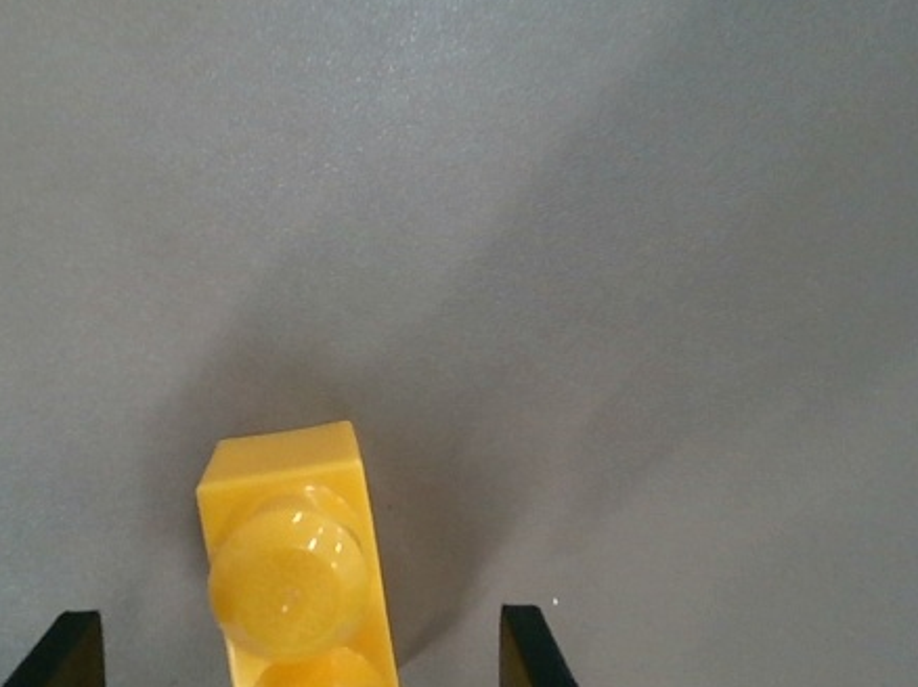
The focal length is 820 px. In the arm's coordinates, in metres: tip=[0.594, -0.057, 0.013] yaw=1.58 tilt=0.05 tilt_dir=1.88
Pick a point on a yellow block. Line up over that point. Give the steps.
Yellow block: pixel (286, 507)
Going straight down, the gripper lands at: (303, 636)
Error right in the image ~ -0.002 m
Error up in the image ~ 0.033 m
Image right, in the arm's axes = (cos(yaw), sin(yaw)) = (cos(1.58), sin(1.58)) = (-0.009, 1.000)
Image up, in the arm's axes = (-sin(yaw), cos(yaw)) = (-1.000, -0.009)
Move = error right * image right + error up * image up = -0.002 * (-0.009, 1.000) + 0.033 * (-1.000, -0.009) = (-0.033, -0.002) m
New position = tip + move = (0.594, -0.057) + (-0.033, -0.002) = (0.561, -0.059) m
Distance to move = sqrt((-0.033)**2 + (-0.002)**2) = 0.033 m
Lined up already (within 0.02 m)? 0.033 >= 0.02, so no
